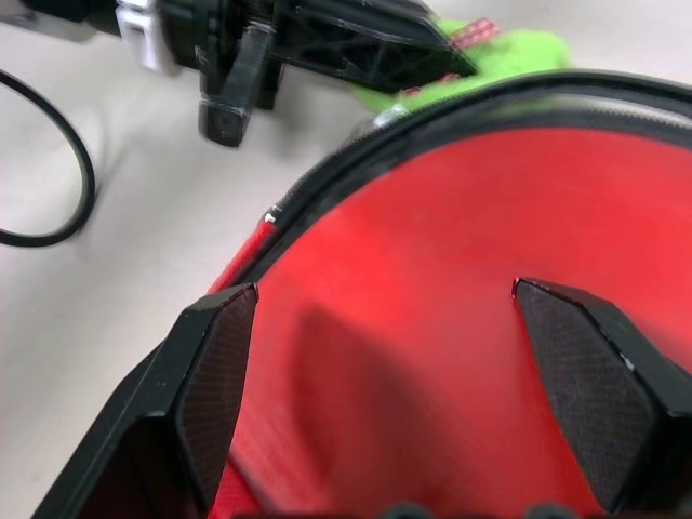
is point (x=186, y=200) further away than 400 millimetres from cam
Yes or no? no
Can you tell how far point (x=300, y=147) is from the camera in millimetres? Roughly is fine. 175 millimetres
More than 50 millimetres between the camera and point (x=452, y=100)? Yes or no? yes
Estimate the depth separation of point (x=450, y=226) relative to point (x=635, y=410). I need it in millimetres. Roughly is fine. 59 millimetres
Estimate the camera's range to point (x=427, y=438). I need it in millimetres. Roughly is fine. 96 millimetres
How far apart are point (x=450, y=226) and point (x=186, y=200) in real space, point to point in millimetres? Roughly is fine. 113 millimetres
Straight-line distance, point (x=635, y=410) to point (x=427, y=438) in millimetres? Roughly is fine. 45 millimetres
